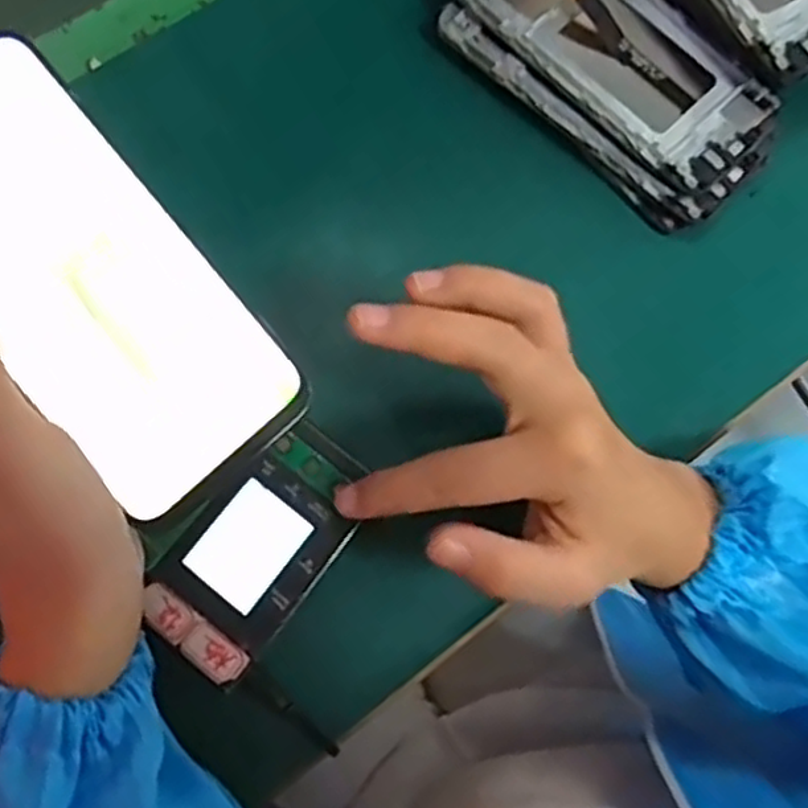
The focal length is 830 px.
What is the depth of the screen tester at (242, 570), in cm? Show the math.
Edges: (342, 449), (173, 647)
Actual size ≈ 9.8 cm
Apparent size = √((342 − 173)² + (647 − 449)²) = 260 px
Depth = focal length × actual size ÷ apparent size = 830 × 9.8 ÷ 260 = 31.3 cm
